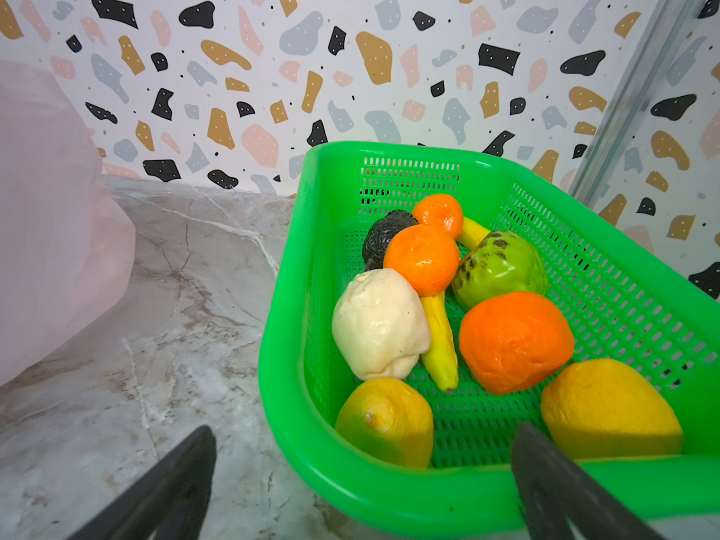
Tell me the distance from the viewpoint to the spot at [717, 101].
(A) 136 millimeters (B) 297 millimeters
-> B
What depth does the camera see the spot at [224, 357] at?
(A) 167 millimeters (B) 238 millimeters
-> B
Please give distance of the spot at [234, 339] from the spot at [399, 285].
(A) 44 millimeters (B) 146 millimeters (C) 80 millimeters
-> B
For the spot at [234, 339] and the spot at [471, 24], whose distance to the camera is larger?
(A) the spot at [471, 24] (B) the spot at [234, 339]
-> A
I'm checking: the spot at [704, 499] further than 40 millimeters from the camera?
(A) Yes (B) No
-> A
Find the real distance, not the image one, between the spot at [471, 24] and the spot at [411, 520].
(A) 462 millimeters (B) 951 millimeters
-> A
